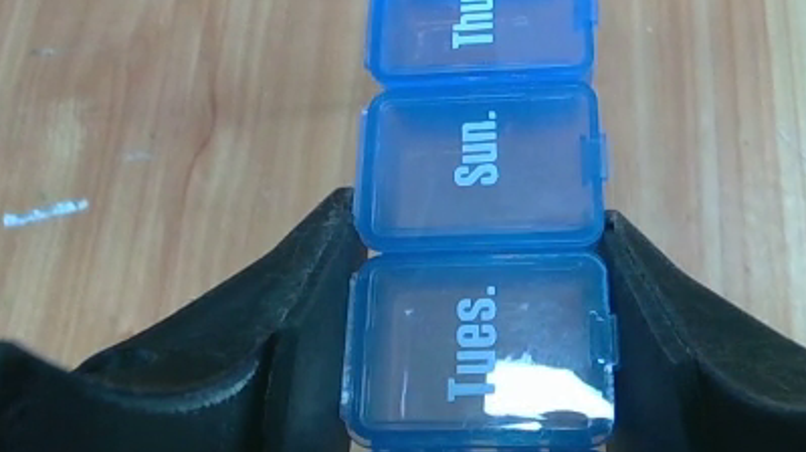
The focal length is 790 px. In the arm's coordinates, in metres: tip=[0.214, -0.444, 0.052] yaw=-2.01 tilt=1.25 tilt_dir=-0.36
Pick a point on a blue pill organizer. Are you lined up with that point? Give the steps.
Blue pill organizer: at (473, 350)
Going straight down, the gripper lands at: (493, 218)
Error right in the image ≈ 0.005 m, ignoring height (the point only appears left of the landing spot because of the viewpoint)
Error up in the image ≈ -0.027 m
Image right, in the arm's axes = (cos(yaw), sin(yaw)) = (cos(-2.01), sin(-2.01)) = (-0.425, -0.905)
Image up, in the arm's axes = (-sin(yaw), cos(yaw)) = (0.905, -0.425)
Move = error right × image right + error up × image up = 0.005 × (-0.425, -0.905) + (-0.027) × (0.905, -0.425) = (-0.027, 0.007) m
New position = tip + move = (0.214, -0.444) + (-0.027, 0.007) = (0.187, -0.437) m
Length of the move = √((-0.027)² + 0.007²) = 0.028 m
Lined up (within 0.02 m)? 0.028 ≥ 0.02, so no
